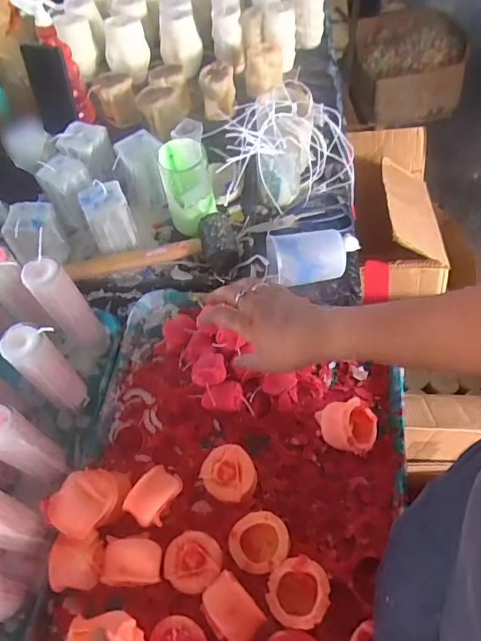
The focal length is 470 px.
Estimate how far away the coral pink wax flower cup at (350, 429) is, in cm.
51.9
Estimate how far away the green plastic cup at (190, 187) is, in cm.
67.8
